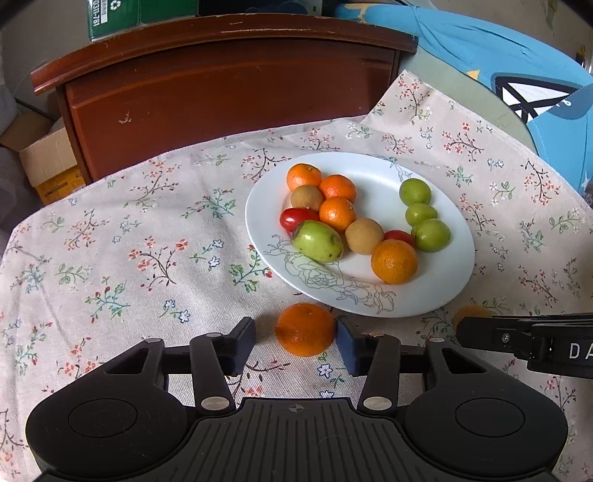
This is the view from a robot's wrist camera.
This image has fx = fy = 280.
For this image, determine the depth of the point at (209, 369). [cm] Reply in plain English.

I'd estimate 7.7 cm.

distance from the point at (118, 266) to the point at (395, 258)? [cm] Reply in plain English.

~21.4 cm

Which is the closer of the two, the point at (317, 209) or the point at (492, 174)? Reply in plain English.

The point at (317, 209), I think.

